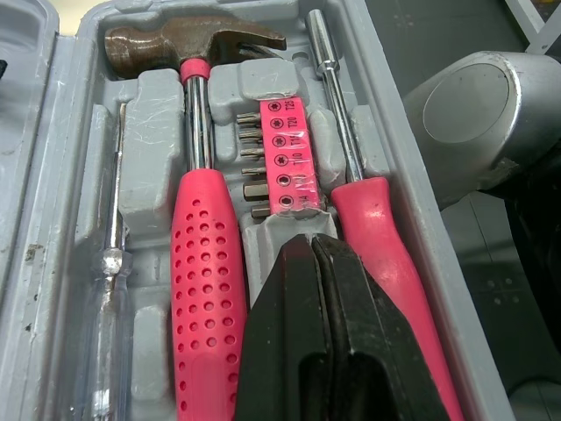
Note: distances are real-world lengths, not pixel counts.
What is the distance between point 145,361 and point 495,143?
0.788 ft

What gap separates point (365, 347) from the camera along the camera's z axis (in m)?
0.057

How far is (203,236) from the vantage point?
0.333 ft

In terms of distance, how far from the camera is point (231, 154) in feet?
0.403

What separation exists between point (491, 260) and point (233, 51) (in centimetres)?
89.2

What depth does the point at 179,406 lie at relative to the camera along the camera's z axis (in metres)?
0.088

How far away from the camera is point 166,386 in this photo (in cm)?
9.5

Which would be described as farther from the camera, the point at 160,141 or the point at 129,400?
the point at 160,141

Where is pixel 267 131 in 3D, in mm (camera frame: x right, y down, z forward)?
(-6, -27, 119)

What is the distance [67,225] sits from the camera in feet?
0.342

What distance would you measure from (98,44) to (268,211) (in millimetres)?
99

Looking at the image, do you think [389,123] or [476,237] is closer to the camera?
[389,123]

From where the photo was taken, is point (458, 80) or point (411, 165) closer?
point (411, 165)

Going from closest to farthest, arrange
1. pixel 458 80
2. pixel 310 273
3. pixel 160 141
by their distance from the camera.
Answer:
pixel 310 273 < pixel 160 141 < pixel 458 80

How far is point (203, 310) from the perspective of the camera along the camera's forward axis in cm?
9.3

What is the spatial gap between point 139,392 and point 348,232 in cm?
7.4

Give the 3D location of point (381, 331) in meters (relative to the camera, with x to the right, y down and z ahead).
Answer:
(0.017, 0.021, 0.061)

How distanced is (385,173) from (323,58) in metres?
0.059

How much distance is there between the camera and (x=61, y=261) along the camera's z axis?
0.100 metres

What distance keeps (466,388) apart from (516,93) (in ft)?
0.687

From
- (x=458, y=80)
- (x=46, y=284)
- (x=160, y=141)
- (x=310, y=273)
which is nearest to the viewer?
(x=310, y=273)

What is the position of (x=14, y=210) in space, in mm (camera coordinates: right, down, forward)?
(-82, 0, 102)

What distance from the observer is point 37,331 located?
90 mm
